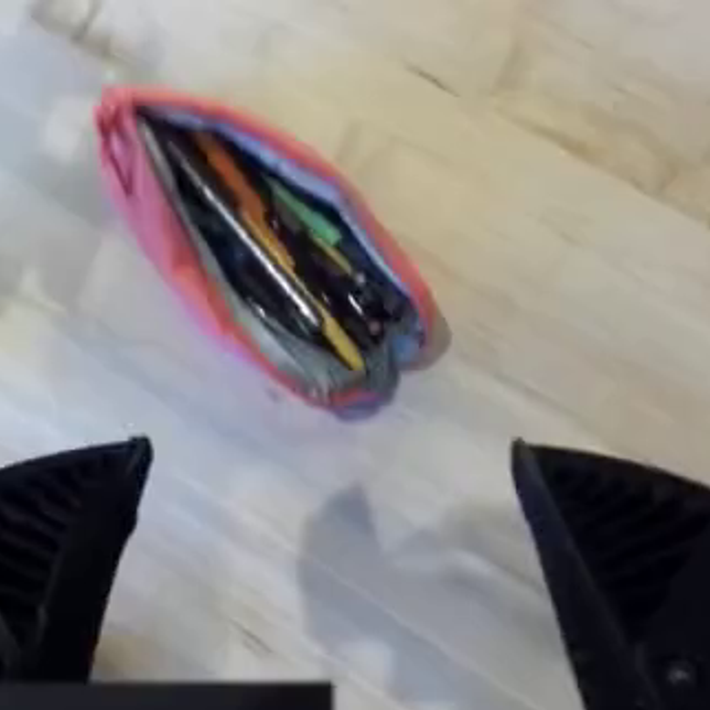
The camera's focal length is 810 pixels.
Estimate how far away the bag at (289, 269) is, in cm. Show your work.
True size ~ 21.2 cm
Edge pixels: (122, 88), (396, 385)
Apparent size = sqrt((396 - 122)**2 + (385 - 88)**2) = 404 px
Depth = focal length * true size / apparent size = 810 * 21.2 / 404 = 42.5 cm
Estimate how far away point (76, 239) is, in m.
0.50
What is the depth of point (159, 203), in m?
0.41
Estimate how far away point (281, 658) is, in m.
0.46
